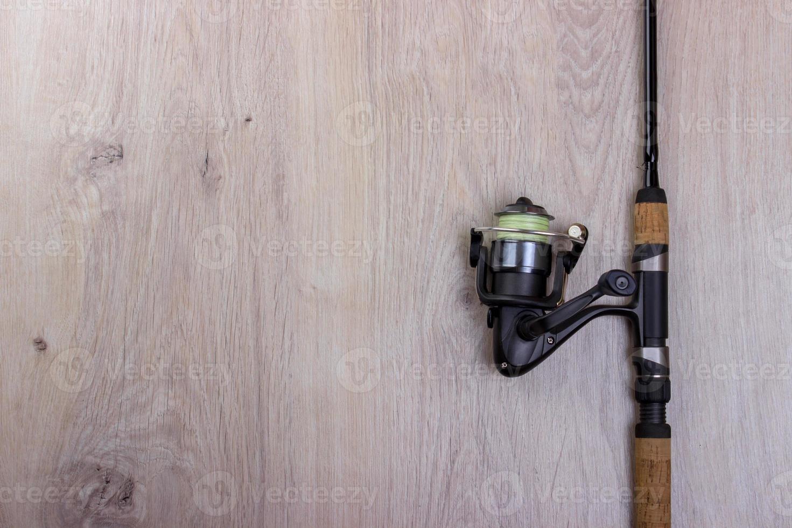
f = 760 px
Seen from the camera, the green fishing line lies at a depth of five hundred forty-four millimetres.
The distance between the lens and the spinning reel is five hundred forty-four millimetres.
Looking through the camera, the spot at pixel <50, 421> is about five hundred eighty-one millimetres away.
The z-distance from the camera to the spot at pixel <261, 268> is five hundred ninety millimetres.
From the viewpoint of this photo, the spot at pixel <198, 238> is five hundred ninety-one millimetres away.
